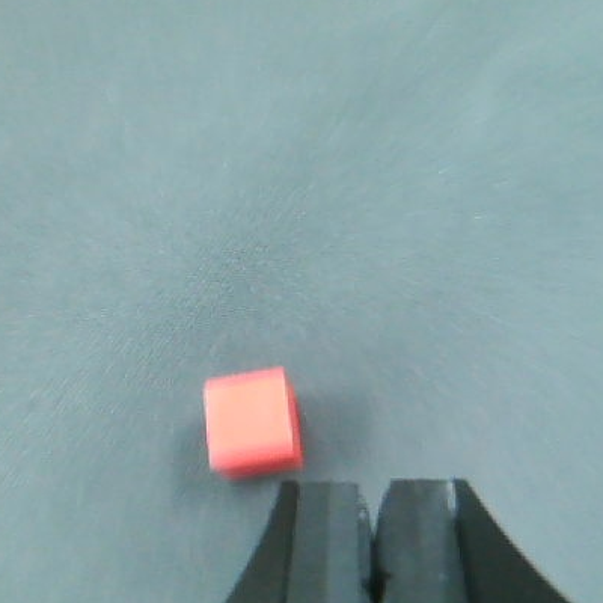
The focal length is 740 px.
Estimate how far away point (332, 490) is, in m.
0.109
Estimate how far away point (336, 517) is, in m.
0.103
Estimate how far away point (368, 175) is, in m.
0.413
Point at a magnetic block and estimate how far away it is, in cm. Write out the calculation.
Pixel: (250, 407)
Endpoints: (206, 430), (297, 417)
Span in the image = √((297 − 206)² + (430 − 417)²) = 92 px
True span ≈ 3.9 cm
Distance from the camera = focal length × true span ÷ span in the image = 740 × 3.9 ÷ 92 = 31.4 cm
